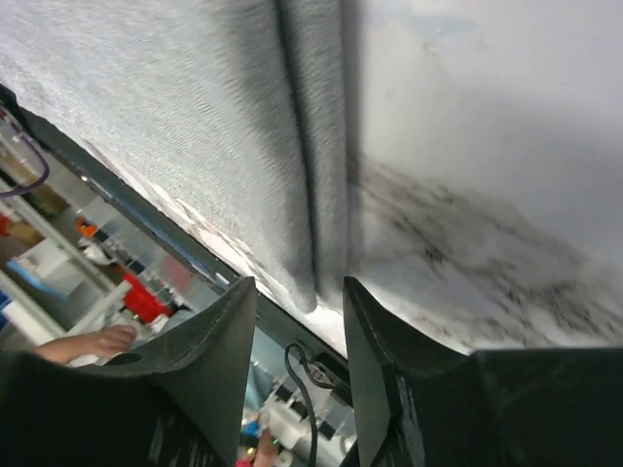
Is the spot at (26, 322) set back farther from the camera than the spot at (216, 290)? Yes.
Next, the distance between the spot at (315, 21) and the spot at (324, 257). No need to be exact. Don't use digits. Eight centimetres.
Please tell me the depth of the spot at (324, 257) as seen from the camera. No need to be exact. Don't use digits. Fourteen centimetres.
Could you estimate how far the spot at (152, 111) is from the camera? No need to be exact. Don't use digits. Sixteen centimetres.
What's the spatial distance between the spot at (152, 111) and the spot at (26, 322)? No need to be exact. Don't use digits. Two hundred twenty-eight centimetres.
